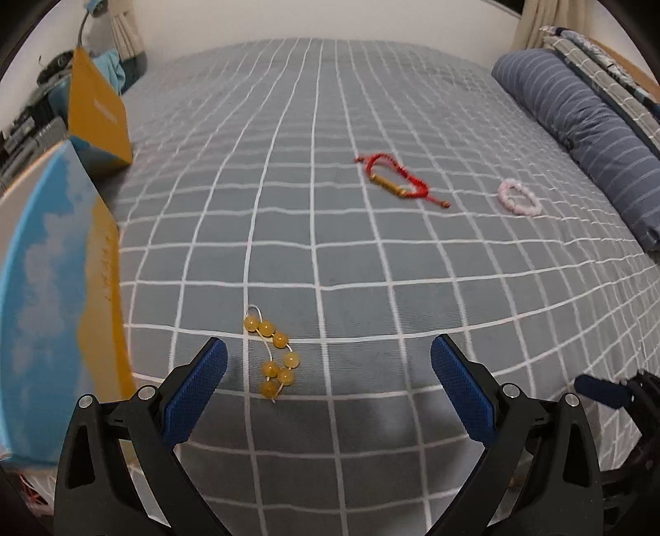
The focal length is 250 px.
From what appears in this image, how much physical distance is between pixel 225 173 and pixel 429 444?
0.293 metres

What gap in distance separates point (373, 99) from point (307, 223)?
1.193 ft

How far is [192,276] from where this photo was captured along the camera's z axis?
0.167 metres

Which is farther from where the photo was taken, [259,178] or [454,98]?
[454,98]

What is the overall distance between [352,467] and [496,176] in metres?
0.351

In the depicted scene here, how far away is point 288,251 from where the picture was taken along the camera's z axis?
183mm

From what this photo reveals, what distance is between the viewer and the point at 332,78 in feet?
1.559

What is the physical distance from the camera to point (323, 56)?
58.0 cm

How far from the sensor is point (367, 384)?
13.8 cm

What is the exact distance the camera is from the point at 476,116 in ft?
1.386

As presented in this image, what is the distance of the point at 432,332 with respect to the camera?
0.501 feet

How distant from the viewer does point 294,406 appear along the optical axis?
12.9 cm

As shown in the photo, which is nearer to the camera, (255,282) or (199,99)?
(255,282)

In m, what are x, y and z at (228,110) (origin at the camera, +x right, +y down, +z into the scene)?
(-0.180, -0.290, 0.367)

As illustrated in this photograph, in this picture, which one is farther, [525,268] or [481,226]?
[481,226]

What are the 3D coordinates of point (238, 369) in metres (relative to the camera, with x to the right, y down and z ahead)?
(-0.053, 0.059, 0.136)

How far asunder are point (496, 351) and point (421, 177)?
0.615 feet
